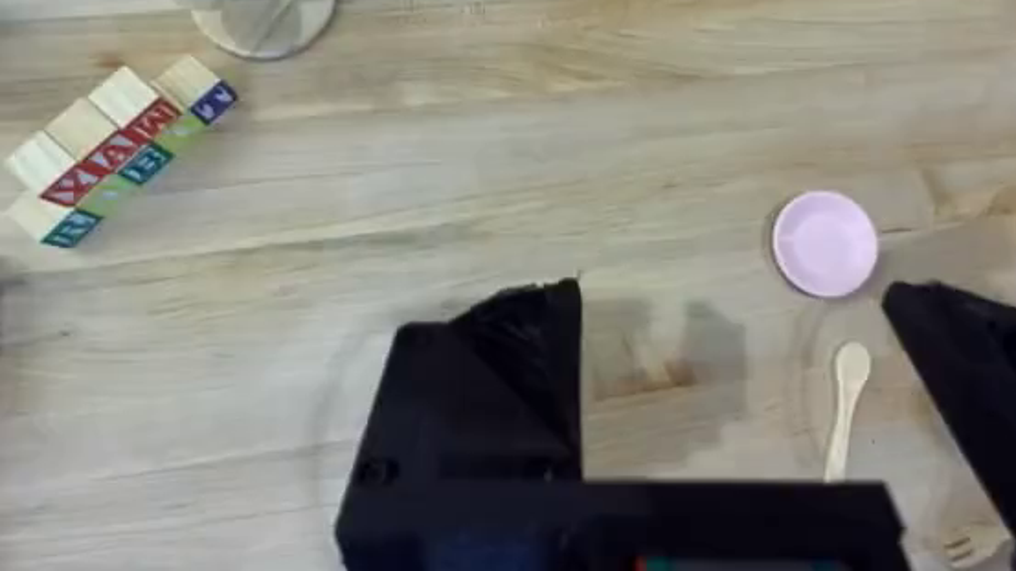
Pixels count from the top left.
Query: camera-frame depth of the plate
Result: around 0.400 m
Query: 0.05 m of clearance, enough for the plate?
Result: nope
